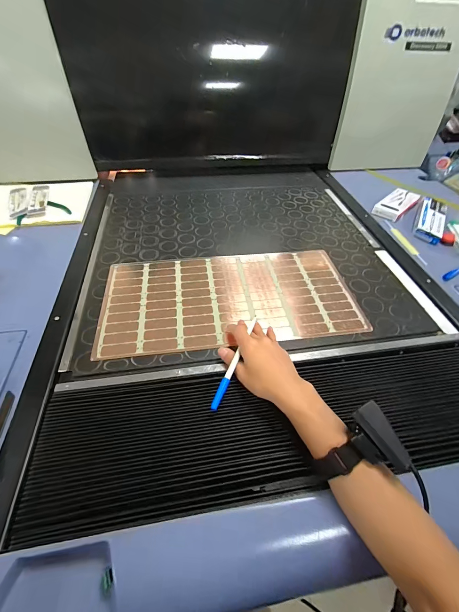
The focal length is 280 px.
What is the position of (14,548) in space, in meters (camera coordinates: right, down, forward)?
(-0.229, 0.259, 0.294)

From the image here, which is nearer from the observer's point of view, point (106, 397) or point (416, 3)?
point (106, 397)

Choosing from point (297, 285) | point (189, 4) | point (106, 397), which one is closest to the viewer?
point (106, 397)

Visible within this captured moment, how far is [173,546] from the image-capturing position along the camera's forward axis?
33.8 cm

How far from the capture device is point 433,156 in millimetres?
1509

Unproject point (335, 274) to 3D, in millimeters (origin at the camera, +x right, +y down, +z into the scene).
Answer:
(237, -70, 616)

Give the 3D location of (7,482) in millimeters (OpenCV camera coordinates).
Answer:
(-270, 215, 335)

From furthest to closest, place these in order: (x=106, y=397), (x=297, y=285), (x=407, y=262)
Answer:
(x=407, y=262)
(x=297, y=285)
(x=106, y=397)

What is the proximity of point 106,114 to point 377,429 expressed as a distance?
65.78 inches

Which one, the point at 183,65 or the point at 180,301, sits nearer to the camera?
the point at 180,301

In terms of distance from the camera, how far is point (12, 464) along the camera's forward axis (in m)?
0.344

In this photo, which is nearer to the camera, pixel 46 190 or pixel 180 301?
pixel 180 301

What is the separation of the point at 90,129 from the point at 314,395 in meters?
1.588

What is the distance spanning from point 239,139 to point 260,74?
34.5 centimetres

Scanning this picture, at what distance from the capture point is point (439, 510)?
18.00 inches

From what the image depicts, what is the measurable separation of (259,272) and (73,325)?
1.269ft

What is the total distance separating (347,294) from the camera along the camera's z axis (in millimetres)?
577

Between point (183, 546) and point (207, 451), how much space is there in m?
0.107

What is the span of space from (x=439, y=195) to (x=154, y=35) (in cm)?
137.2

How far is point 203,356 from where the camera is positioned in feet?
1.534

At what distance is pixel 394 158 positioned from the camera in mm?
1027

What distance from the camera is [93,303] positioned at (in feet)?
1.764

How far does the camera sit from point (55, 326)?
1.643ft
